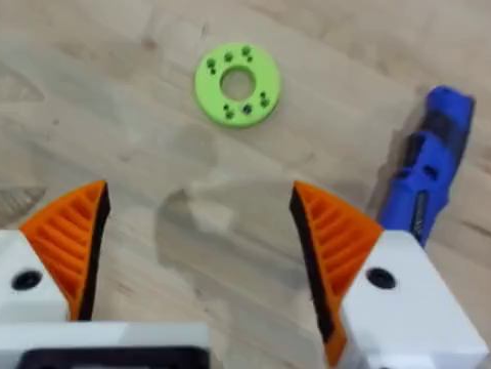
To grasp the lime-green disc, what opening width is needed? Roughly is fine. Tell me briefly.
Looks like 9cm.
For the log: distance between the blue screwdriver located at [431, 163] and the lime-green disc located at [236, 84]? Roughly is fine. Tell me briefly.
Best guess: 21cm.
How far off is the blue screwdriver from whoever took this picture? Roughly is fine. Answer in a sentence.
I'd estimate 37cm.
